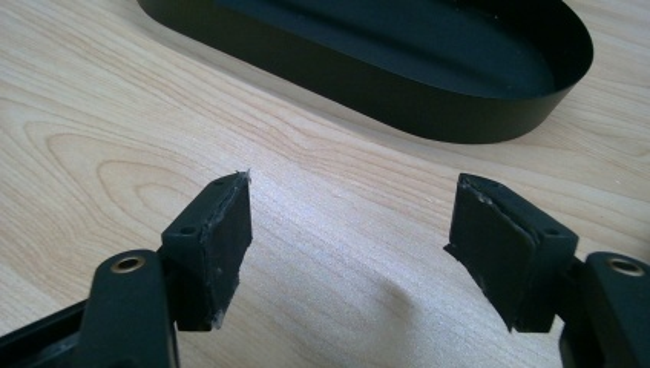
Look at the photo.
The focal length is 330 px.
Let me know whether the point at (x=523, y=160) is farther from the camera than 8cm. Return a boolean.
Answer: True
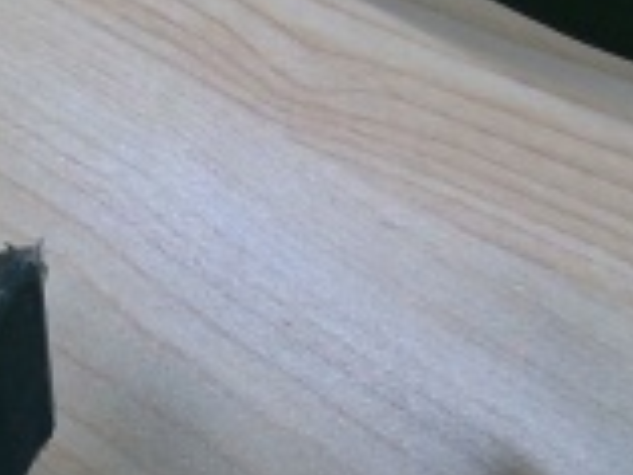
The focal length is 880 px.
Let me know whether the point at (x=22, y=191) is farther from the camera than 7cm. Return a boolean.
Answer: True
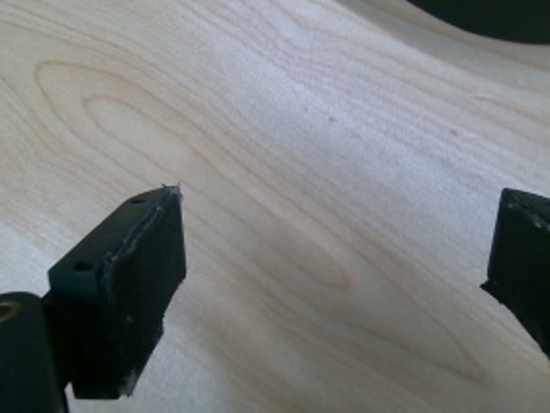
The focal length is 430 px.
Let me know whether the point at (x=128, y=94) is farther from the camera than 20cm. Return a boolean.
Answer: False
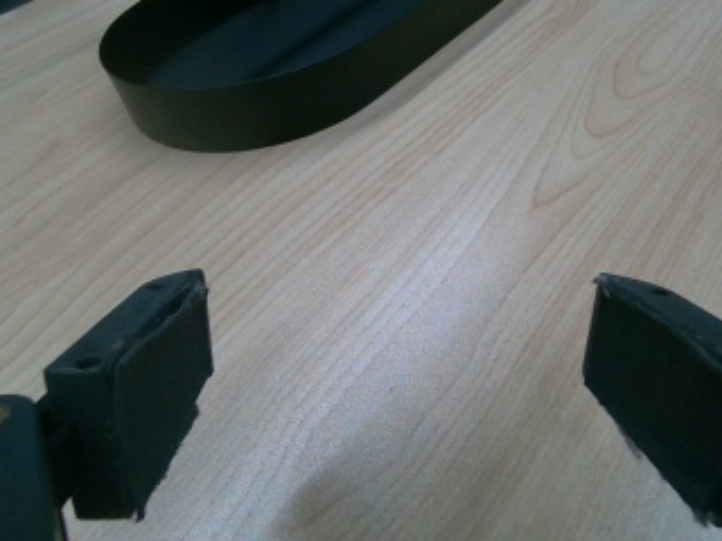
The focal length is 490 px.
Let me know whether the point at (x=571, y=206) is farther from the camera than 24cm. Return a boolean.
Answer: False
